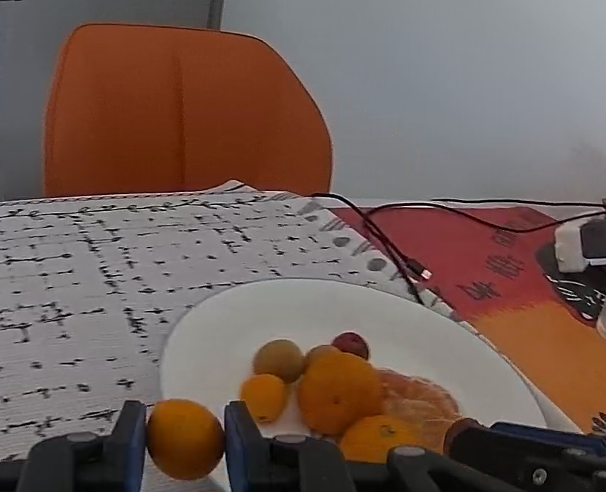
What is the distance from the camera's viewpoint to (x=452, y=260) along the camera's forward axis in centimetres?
56.3

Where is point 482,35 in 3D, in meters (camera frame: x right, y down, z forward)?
(0.359, -0.399, 0.949)

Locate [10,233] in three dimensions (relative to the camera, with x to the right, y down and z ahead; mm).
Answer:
(-236, -13, 397)

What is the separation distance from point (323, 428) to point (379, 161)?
1.024 metres

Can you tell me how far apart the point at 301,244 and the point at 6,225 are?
25.8 cm

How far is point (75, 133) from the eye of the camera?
2.066 ft

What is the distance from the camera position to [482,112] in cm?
98.2

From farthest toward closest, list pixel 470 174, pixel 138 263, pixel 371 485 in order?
pixel 470 174
pixel 138 263
pixel 371 485

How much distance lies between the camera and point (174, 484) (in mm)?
222

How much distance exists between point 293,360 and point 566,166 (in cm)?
75.1

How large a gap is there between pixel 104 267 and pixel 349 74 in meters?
1.031

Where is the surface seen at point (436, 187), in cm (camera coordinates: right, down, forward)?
(27.8, -12.1, 110.1)

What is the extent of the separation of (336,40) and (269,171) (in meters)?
0.594

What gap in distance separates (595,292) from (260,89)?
1.933 feet

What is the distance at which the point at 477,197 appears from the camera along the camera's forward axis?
1.017m

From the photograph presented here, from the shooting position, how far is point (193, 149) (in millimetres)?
829

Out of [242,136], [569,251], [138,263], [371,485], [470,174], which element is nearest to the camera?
[371,485]

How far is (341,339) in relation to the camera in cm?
32.5

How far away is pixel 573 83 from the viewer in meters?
0.812

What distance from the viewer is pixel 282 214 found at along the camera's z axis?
53.4cm

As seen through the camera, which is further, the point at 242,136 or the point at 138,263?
the point at 242,136

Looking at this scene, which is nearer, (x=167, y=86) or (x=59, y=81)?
(x=59, y=81)

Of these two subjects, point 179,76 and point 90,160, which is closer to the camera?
point 90,160
